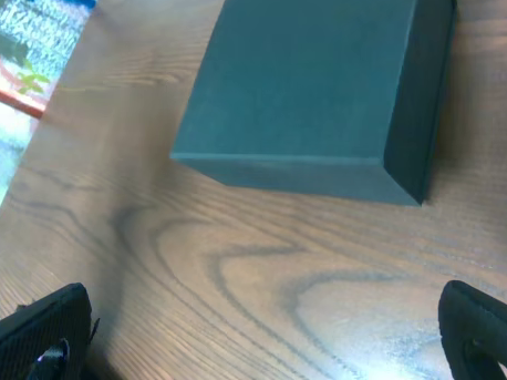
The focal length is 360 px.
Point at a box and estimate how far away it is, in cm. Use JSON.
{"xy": [310, 121], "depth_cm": 23.9}
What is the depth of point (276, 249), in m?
0.325
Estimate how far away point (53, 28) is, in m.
0.871
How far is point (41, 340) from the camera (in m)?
0.078
